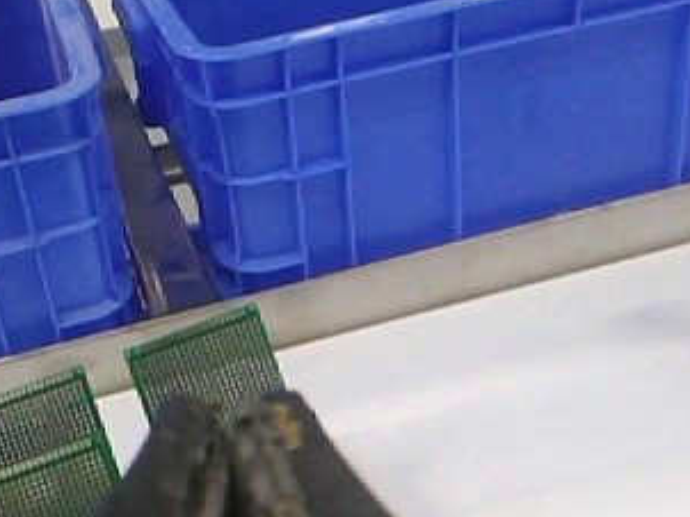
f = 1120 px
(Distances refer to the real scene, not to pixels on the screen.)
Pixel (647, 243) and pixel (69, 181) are 35.1 centimetres apart.
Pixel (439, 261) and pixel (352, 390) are 10.2 centimetres apart.
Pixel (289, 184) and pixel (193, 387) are 17.2 centimetres apart.
